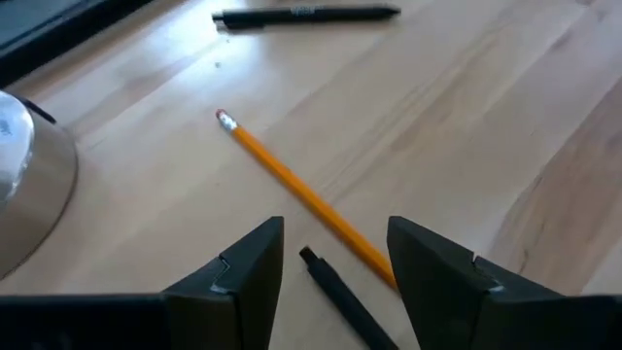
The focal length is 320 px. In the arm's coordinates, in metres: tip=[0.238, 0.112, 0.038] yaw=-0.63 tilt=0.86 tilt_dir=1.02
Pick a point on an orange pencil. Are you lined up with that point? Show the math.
Orange pencil: pixel (355, 241)
Spot straight below the gripper: (343, 267)
Error right in the image: about 0.006 m
Error up in the image: about 0.012 m
Image right, in the arm's axes = (cos(yaw), sin(yaw)) = (cos(-0.63), sin(-0.63)) = (0.808, -0.589)
Image up, in the arm's axes = (-sin(yaw), cos(yaw)) = (0.589, 0.808)
Move = error right * image right + error up * image up = 0.006 * (0.808, -0.589) + 0.012 * (0.589, 0.808) = (0.012, 0.006) m
New position = tip + move = (0.238, 0.112) + (0.012, 0.006) = (0.250, 0.118) m
Length of the move = sqrt(0.012^2 + 0.006^2) = 0.013 m
Lined up (within 0.02 m)? 0.013 < 0.02, so yes
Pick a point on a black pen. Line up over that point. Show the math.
Black pen: pixel (236, 18)
Spot straight below the gripper: (343, 267)
Error right in the image: about -0.073 m
Error up in the image: about 0.188 m
Image right, in the arm's axes = (cos(yaw), sin(yaw)) = (cos(-0.63), sin(-0.63)) = (0.808, -0.589)
Image up, in the arm's axes = (-sin(yaw), cos(yaw)) = (0.589, 0.808)
Move = error right * image right + error up * image up = -0.073 * (0.808, -0.589) + 0.188 * (0.589, 0.808) = (0.052, 0.195) m
New position = tip + move = (0.238, 0.112) + (0.052, 0.195) = (0.290, 0.307) m
Length of the move = sqrt(0.052^2 + 0.195^2) = 0.202 m
Lined up already (within 0.02 m)? 0.202 >= 0.02, so no
